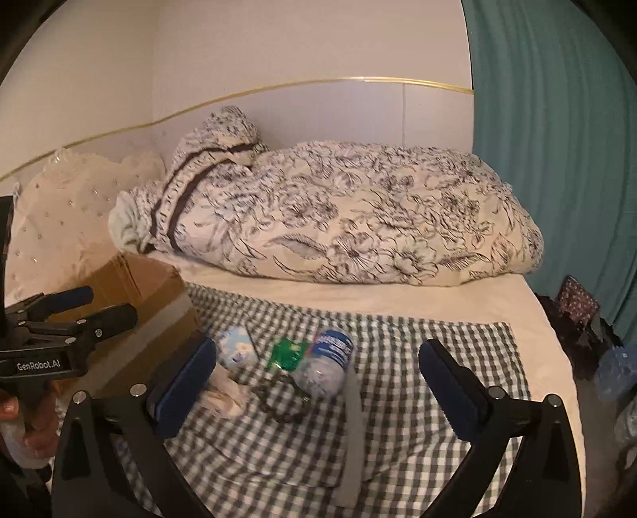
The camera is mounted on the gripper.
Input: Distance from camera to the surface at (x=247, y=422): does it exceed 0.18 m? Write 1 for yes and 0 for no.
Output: 1
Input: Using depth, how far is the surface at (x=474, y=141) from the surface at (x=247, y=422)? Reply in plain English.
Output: Measured point to point, the surface at (x=474, y=141) and the surface at (x=247, y=422) are 1.267 m apart.
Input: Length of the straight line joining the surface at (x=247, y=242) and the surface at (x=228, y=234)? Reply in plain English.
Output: Measured point to point, the surface at (x=247, y=242) and the surface at (x=228, y=234) are 0.052 m apart.
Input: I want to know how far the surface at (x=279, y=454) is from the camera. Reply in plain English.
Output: The camera's distance to the surface at (x=279, y=454) comes out to 0.229 m.
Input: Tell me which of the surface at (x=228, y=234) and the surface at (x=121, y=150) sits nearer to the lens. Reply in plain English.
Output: Out of the surface at (x=228, y=234) and the surface at (x=121, y=150), closest to the camera is the surface at (x=228, y=234).
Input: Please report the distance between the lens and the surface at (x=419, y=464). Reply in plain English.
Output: The camera's distance to the surface at (x=419, y=464) comes out to 0.196 m.
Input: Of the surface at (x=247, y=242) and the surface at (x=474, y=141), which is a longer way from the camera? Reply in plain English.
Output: Comparing the surface at (x=474, y=141) and the surface at (x=247, y=242), the more distant object is the surface at (x=474, y=141).
